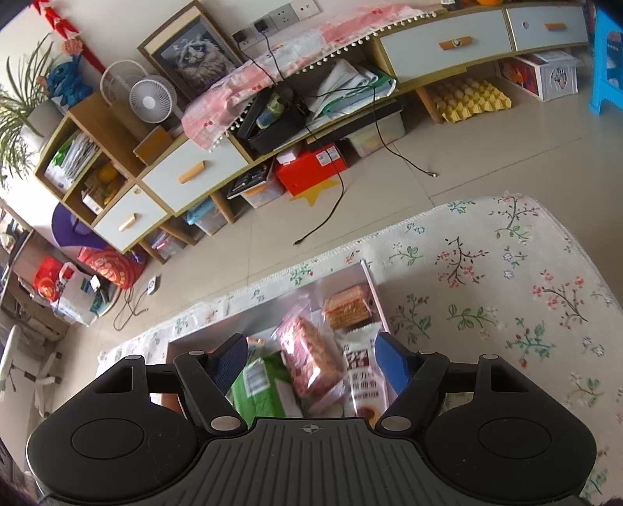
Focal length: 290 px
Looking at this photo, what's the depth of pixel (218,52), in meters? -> That's 0.786 meters.
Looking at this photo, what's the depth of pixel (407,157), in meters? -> That's 0.848 meters.
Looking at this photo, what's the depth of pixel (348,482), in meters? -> That's 0.041 meters.
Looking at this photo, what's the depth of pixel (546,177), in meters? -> That's 0.556 meters.
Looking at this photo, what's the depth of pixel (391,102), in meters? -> That's 0.777 meters.
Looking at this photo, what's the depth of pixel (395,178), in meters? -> That's 0.823 meters.
